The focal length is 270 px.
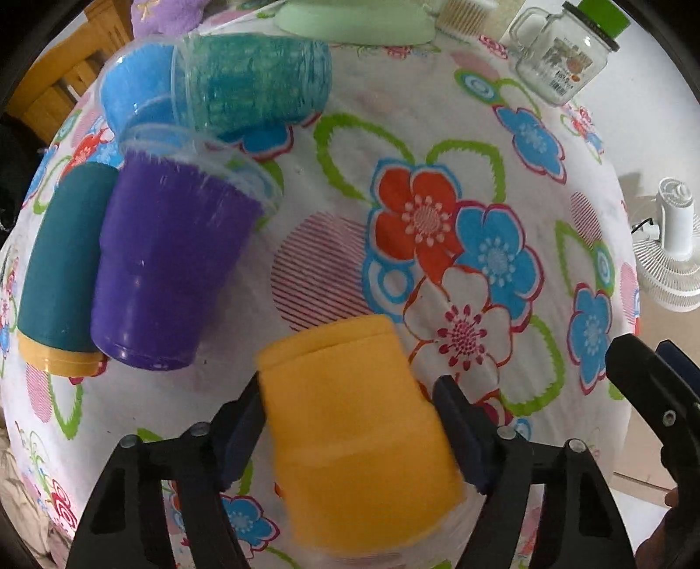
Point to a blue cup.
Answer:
(136, 96)

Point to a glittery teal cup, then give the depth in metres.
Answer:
[258,83], 0.090 metres

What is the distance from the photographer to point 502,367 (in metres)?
0.134

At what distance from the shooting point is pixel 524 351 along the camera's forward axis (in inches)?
5.37

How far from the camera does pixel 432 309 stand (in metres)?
0.132

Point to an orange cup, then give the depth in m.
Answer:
(359, 420), 0.080 m

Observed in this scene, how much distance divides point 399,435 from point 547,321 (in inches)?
5.18

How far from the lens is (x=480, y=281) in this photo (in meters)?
0.137

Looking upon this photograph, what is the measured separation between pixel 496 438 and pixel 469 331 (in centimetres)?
7.2

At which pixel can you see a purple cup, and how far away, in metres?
(171, 263), 0.070 metres

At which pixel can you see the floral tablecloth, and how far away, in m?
(394,131), 0.143 m

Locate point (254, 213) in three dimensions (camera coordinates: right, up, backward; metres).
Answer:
(-0.036, 0.034, -0.090)

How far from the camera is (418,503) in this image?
0.230ft

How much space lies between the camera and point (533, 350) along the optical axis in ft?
0.450

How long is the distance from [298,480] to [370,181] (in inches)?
5.66

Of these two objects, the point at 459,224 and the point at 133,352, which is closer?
the point at 133,352

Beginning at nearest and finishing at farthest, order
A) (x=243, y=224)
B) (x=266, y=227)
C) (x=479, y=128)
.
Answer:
(x=243, y=224), (x=266, y=227), (x=479, y=128)

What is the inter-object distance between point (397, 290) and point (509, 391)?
9.1cm

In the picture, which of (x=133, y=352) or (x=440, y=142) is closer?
(x=133, y=352)

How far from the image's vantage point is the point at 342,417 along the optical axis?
80 millimetres

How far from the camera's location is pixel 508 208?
0.480ft

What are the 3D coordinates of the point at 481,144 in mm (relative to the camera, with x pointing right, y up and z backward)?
(92, 115, -151)
